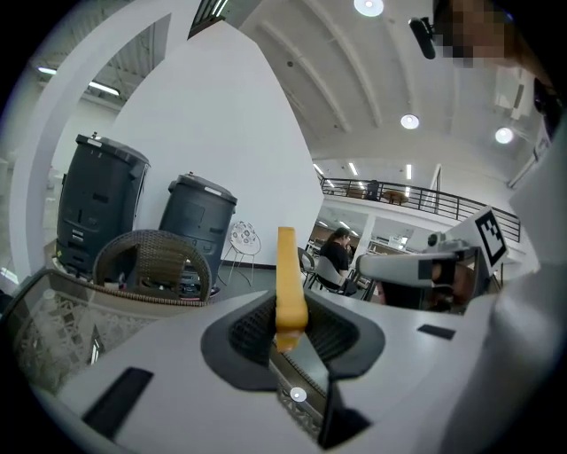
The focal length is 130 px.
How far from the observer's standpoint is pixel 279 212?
2526 mm

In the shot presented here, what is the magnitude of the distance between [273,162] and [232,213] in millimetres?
1388

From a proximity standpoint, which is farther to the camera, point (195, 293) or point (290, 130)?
point (290, 130)

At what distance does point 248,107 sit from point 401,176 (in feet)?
24.997

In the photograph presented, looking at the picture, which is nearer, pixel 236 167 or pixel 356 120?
pixel 236 167

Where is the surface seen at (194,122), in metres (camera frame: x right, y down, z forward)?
(-1.094, -1.251, 1.187)

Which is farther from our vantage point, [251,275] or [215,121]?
[251,275]

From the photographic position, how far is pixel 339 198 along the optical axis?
4.963 meters

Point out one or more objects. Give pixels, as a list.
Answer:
- bread [287, 271]

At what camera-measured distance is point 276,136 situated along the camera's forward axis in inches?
79.99

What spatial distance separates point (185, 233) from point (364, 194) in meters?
5.469

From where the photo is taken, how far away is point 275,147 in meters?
2.083

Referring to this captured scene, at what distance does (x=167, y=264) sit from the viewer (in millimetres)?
557

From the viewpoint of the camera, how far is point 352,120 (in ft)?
15.203

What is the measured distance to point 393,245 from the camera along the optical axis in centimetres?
343.1

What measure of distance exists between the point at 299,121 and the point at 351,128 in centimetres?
315.3

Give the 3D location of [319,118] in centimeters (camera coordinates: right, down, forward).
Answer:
(158.8, -499.8, 509.7)

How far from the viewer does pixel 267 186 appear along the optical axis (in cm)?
219.4
